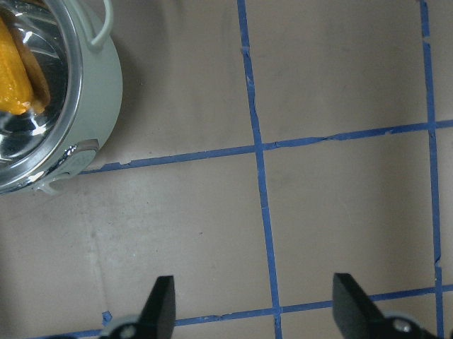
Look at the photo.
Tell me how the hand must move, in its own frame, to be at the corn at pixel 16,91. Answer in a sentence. It needs 241 mm left, 125 mm up and 205 mm forward.
